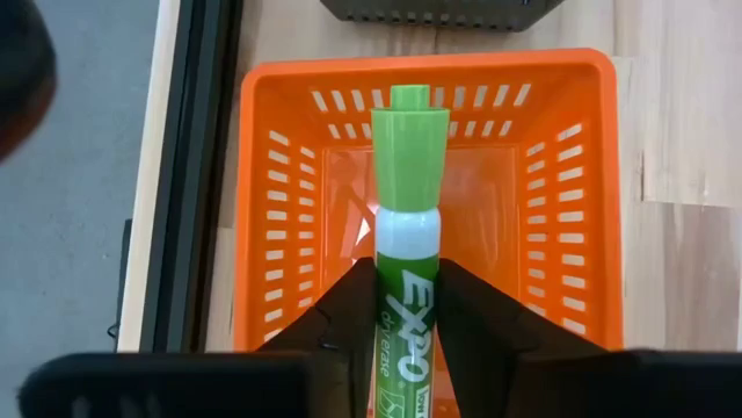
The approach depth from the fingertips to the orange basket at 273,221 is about 2.6 centimetres.
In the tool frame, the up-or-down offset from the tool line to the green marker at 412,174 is 3.4 centimetres up.
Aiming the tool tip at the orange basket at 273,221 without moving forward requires 4.5 centimetres left and 0.8 centimetres up.
